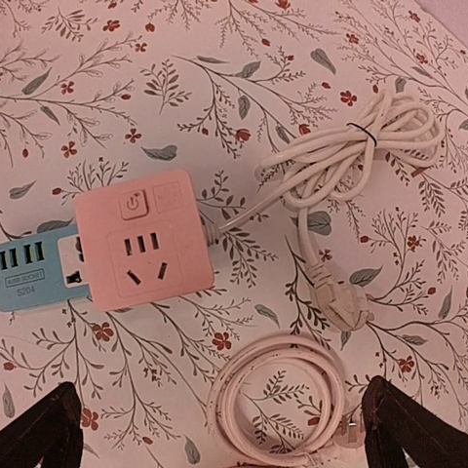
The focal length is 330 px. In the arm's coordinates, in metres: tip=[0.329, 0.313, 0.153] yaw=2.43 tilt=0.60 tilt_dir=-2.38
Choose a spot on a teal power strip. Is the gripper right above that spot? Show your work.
Teal power strip: pixel (35, 272)
Where the gripper would land: (206, 338)
Gap right in the picture ≈ -0.118 m
Gap up in the picture ≈ 0.046 m
Picture right, in the arm's axes = (cos(yaw), sin(yaw)) = (cos(2.43), sin(2.43)) = (-0.757, 0.653)
Picture up, in the arm's axes = (-sin(yaw), cos(yaw)) = (-0.653, -0.757)
Move = gap right × picture right + gap up × picture up = -0.118 × (-0.757, 0.653) + 0.046 × (-0.653, -0.757) = (0.059, -0.112) m
Goal = tip + move = (0.329, 0.313) + (0.059, -0.112) = (0.388, 0.201) m
Length of the move = √(0.059² + (-0.112)²) = 0.127 m
Lined up (within 0.02 m)? 0.127 ≥ 0.02, so no
